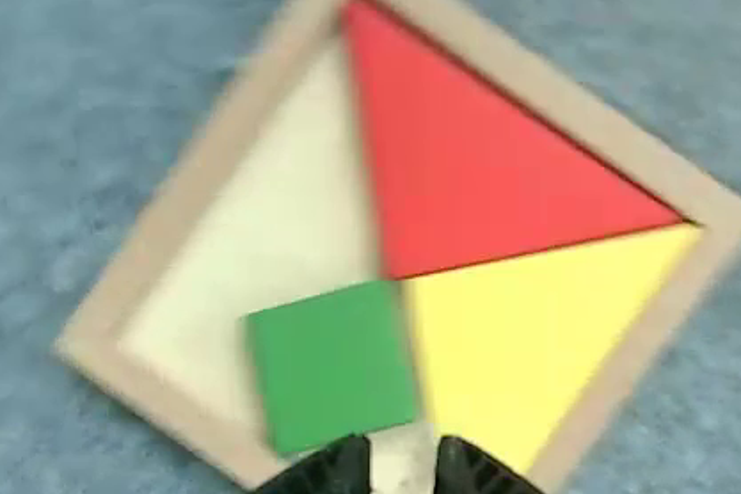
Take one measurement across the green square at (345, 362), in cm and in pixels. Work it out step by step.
Actual size ≈ 3.7 cm
Opposite edges: (256, 387), (410, 345)
Apparent size = √((410 - 256)² + (387 - 345)²) = 160 px
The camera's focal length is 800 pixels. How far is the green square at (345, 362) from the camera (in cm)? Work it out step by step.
Depth = focal length × actual size / apparent size = 800 × 3.7 / 160 = 18.5 cm
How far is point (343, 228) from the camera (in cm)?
19.5
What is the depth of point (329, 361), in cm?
18.6
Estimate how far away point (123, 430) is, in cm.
20.1
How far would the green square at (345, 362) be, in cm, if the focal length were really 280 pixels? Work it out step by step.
Depth = focal length × actual size / apparent size = 280 × 3.7 / 160 = 6.5 cm
